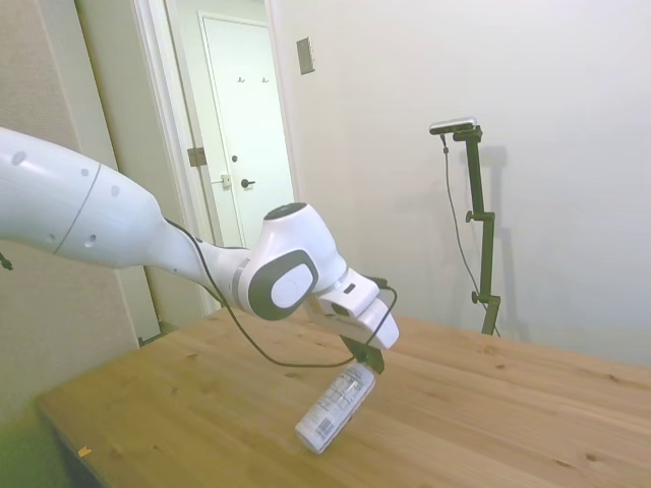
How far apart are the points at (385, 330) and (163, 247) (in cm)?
34.0
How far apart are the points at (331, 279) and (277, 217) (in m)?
0.13
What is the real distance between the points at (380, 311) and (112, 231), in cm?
37.6
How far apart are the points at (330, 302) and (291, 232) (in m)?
0.13
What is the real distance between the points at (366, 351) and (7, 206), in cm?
53.0
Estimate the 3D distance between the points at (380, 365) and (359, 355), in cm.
4.2
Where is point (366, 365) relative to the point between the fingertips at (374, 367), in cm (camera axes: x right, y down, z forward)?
-1.5, -0.3, 0.3
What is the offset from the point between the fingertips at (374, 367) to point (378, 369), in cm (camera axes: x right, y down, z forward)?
0.5, -0.3, -2.2
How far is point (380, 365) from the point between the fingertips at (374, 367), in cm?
2.4
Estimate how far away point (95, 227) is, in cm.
40.6
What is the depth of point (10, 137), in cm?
37.5
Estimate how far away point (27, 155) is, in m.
0.38
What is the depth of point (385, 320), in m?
0.61
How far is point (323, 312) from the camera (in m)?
0.64
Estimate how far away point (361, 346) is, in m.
0.69
